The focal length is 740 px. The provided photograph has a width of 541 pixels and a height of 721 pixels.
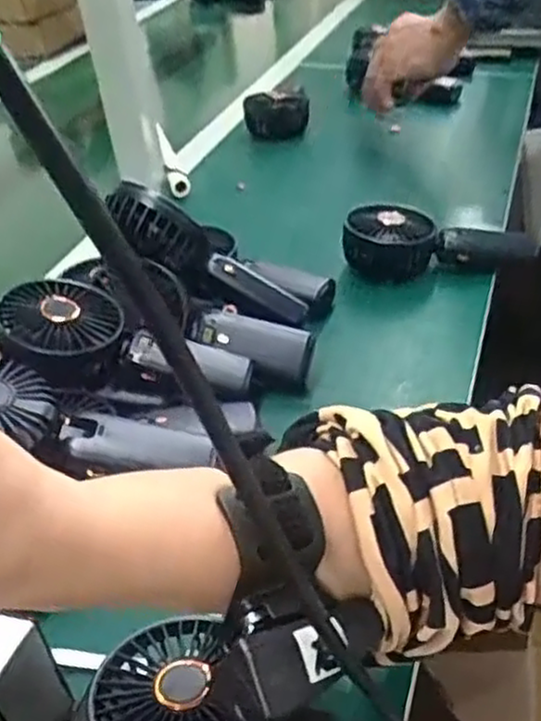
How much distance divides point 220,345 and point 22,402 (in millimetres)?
181

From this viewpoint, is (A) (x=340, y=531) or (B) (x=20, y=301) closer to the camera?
(A) (x=340, y=531)

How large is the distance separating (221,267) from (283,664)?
43.3 centimetres

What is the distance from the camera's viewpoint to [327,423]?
1.057 ft

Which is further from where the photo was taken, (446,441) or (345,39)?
(345,39)

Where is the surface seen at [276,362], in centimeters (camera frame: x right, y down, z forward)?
(0.6, 0.6, 61.0)

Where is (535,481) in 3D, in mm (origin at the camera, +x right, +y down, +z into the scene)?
(113, 52, 308)

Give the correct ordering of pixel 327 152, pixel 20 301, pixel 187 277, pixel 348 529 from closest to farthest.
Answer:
pixel 348 529
pixel 20 301
pixel 187 277
pixel 327 152

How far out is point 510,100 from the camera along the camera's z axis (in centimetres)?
116.3

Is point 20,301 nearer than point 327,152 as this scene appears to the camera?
Yes

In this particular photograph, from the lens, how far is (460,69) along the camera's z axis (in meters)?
1.219

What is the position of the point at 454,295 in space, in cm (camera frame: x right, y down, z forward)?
(17.1, -5.4, 71.2)

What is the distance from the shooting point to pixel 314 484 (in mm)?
298

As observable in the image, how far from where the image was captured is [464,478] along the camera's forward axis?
292 millimetres

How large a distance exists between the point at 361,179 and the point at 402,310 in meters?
0.375

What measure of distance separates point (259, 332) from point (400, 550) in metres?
0.342

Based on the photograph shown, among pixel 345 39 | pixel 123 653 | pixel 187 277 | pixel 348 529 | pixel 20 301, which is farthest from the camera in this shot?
pixel 345 39

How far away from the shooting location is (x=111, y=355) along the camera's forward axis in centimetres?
56.6

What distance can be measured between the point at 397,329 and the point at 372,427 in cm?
37.6

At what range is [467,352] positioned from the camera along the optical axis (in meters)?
0.662

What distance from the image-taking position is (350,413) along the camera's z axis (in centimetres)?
31.3

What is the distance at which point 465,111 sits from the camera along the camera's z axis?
1103mm

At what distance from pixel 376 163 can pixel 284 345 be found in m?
0.494
